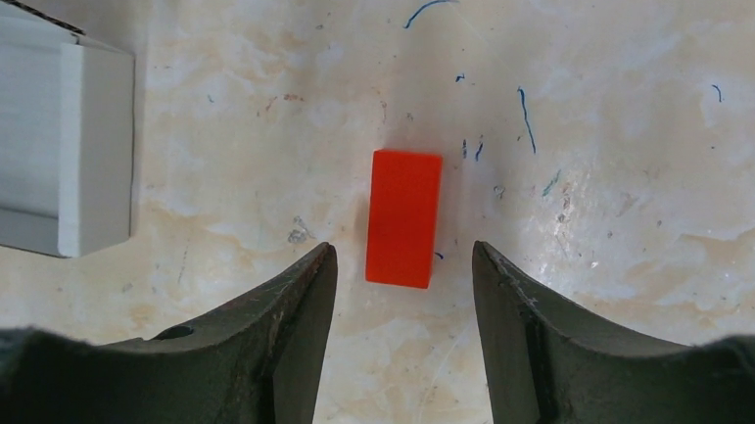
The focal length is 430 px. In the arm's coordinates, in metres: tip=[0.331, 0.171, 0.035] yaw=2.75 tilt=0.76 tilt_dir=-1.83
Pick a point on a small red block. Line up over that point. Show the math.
Small red block: at (404, 171)
Going straight down, the gripper lands at: (407, 244)
Offset right in the image ≈ 0.000 m
Offset up in the image ≈ 0.027 m
Image right, in the arm's axes = (cos(yaw), sin(yaw)) = (cos(2.75), sin(2.75)) = (-0.924, 0.382)
Image up, in the arm's axes = (-sin(yaw), cos(yaw)) = (-0.382, -0.924)
Move = offset right × image right + offset up × image up = 0.000 × (-0.924, 0.382) + 0.027 × (-0.382, -0.924) = (-0.010, -0.025) m
Target = tip + move = (0.331, 0.171) + (-0.010, -0.025) = (0.321, 0.146) m
Length of the move = √((-0.010)² + (-0.025)²) = 0.027 m
Lined up already (within 0.02 m)? 0.027 ≥ 0.02, so no
